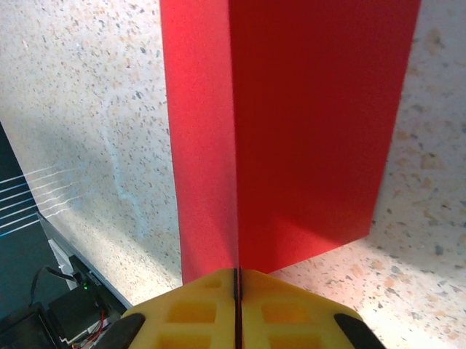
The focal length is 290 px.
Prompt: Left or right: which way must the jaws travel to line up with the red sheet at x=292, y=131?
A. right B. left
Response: A

